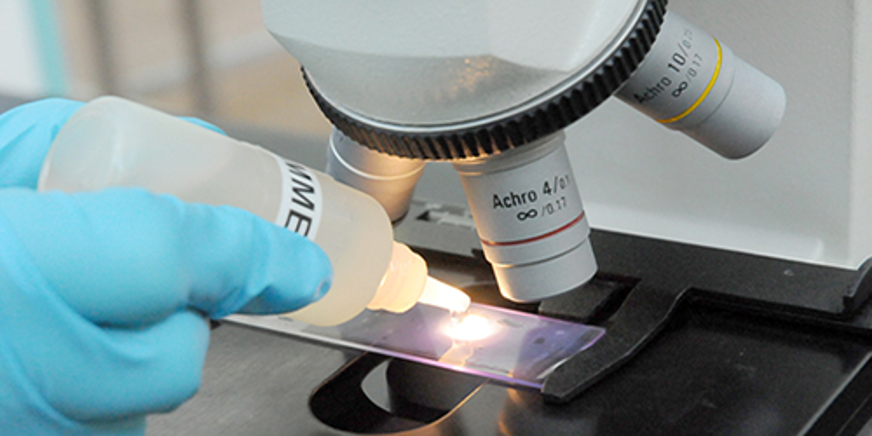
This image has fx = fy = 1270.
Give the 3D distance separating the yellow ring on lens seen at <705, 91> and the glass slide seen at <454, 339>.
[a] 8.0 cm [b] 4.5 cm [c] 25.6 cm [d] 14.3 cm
[a] 8.0 cm
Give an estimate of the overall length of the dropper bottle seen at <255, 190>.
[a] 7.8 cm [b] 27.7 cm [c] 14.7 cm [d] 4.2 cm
[a] 7.8 cm
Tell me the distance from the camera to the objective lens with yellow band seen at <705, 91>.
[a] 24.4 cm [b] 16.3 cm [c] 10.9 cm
[a] 24.4 cm
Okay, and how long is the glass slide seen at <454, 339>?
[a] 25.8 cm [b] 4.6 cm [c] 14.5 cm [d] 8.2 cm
[d] 8.2 cm
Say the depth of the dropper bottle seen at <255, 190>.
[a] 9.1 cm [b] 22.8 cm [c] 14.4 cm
[b] 22.8 cm
